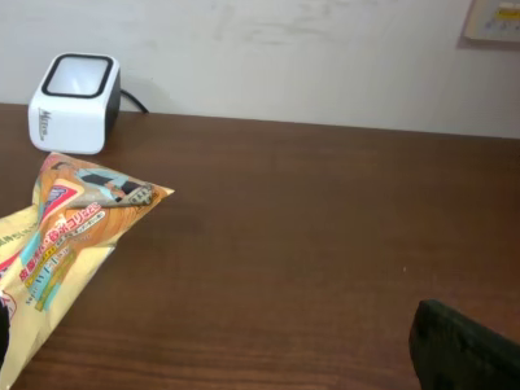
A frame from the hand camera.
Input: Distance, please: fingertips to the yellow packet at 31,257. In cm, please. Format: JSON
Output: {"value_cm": 22.6}
